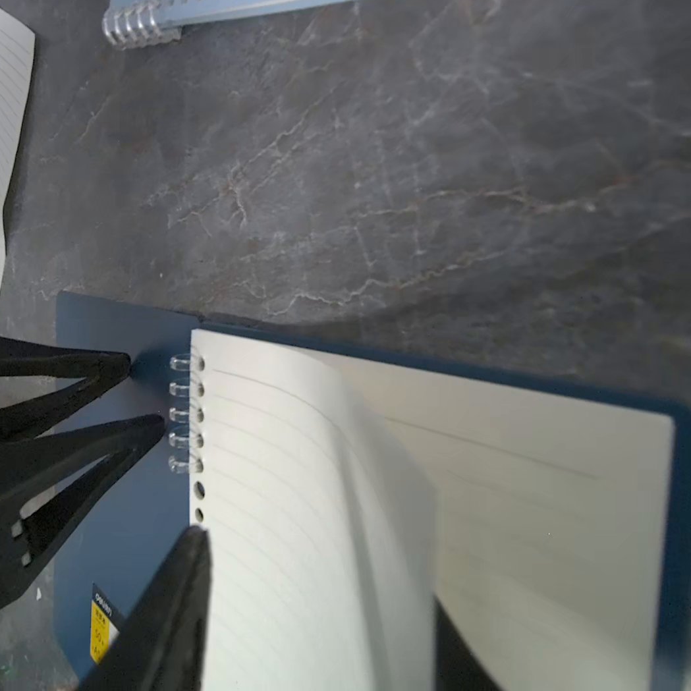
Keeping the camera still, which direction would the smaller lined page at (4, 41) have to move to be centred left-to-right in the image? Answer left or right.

right

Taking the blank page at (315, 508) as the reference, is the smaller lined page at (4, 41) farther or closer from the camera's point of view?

farther

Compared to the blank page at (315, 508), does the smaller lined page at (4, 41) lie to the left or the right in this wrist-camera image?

left

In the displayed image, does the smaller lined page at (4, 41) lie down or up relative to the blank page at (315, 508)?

up

